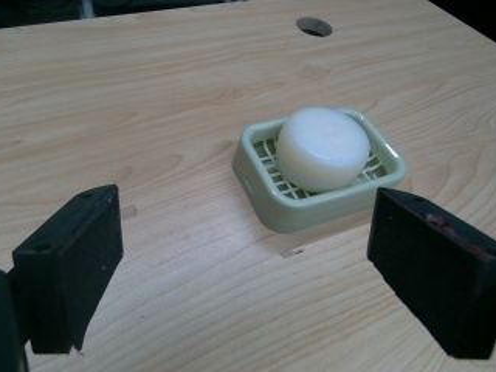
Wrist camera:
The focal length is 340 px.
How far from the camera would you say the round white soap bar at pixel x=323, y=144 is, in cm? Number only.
23.7
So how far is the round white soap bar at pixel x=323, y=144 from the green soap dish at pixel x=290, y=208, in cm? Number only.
5.1
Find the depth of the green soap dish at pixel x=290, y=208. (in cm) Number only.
22.9
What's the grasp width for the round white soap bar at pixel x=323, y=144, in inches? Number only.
2.5
